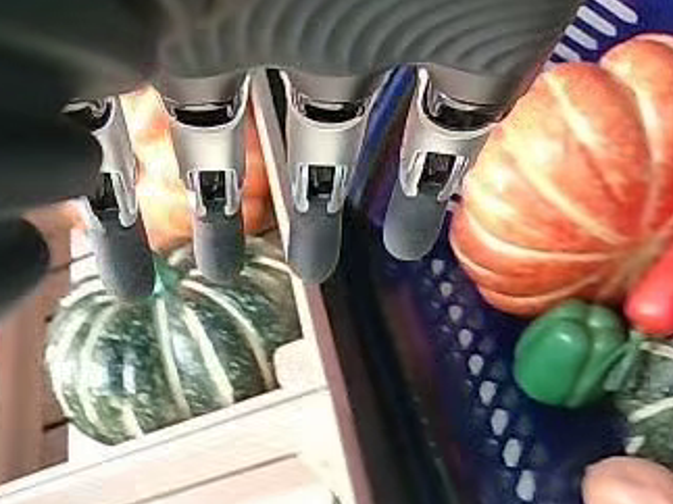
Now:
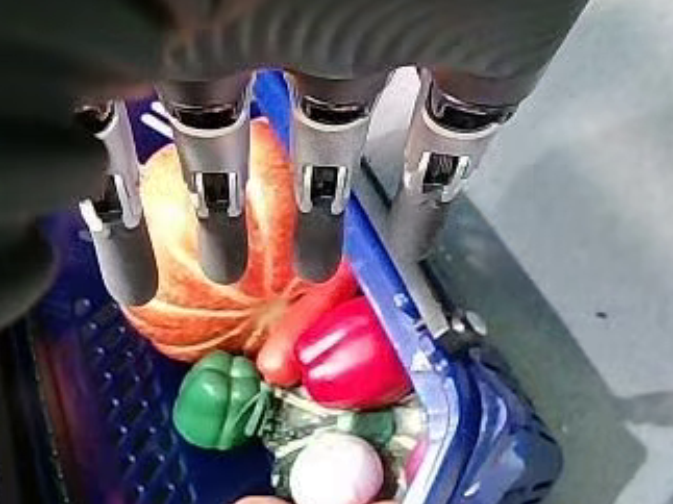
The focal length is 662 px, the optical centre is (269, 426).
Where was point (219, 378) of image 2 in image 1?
[577, 327]
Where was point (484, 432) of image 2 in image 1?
out of view
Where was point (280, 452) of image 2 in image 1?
[644, 412]
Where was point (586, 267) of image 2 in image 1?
out of view
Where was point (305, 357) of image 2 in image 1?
out of view
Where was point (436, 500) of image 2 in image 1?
out of view
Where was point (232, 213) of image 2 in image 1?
on the gripper
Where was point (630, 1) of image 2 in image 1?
out of view
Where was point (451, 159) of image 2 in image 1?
on the gripper
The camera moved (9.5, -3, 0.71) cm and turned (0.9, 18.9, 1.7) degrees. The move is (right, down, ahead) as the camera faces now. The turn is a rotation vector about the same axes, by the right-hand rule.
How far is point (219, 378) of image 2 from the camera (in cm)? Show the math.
Same point in image 1: (577, 327)
Lens distortion: small
Corrected for the turn = (577, 327) rotated by (-0.9, -18.9, -1.7) degrees = (336, 341)
Disparity in x = 336 - 219 = 117 px
Pixels from centre = 336 - 269 = 67 px
Depth = (focal length · move right - pixels from centre · move ahead) / disparity = (662 · 9.5 - 67 · 0.71) / 117 = (6289 - 47.57) / 117 = 6241.43 / 117 = 53.3 cm
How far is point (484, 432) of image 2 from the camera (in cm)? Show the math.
Same point in image 1: out of view, so can't triangulate
Depth ≈ 28.9 cm
